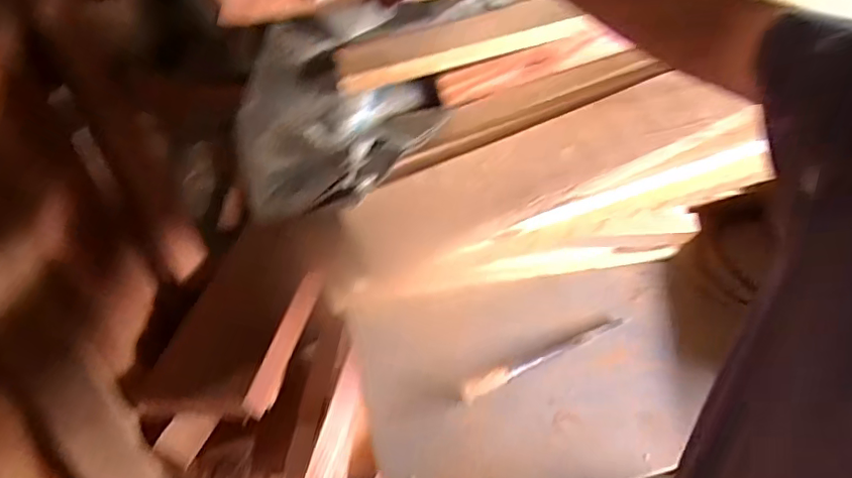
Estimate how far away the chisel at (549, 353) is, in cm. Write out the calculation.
Edge pixels: (460, 398), (620, 318)
Physical size ≈ 21.6 cm
Size in the image = √((620 − 460)² + (398 − 318)²) = 179 px
Focal length ≈ 570 px
Distance = focal length × physical size ÷ size in the image = 570 × 21.6 ÷ 179 = 68.8 cm
